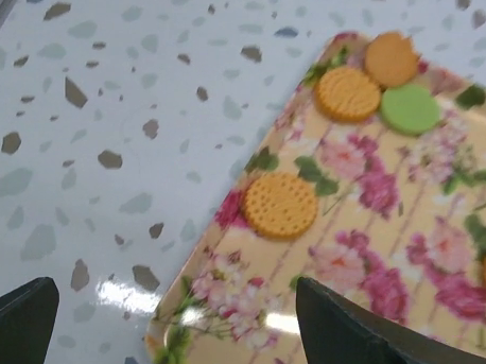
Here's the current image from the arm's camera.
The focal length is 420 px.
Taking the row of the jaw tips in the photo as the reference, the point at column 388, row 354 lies below it.
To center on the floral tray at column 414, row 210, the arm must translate right.
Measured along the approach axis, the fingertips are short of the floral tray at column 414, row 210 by 11 cm.
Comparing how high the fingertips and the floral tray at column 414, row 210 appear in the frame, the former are lower.
